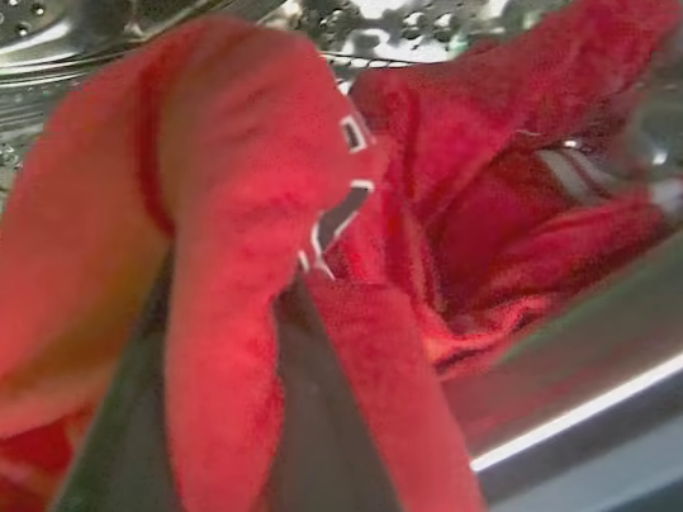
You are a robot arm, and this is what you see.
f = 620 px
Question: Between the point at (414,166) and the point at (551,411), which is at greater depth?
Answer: The point at (414,166).

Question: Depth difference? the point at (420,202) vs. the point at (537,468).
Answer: 5.7 cm.

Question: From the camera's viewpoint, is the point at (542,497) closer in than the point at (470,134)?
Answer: Yes.

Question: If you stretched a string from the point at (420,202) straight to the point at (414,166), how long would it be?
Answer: 1.3 cm.

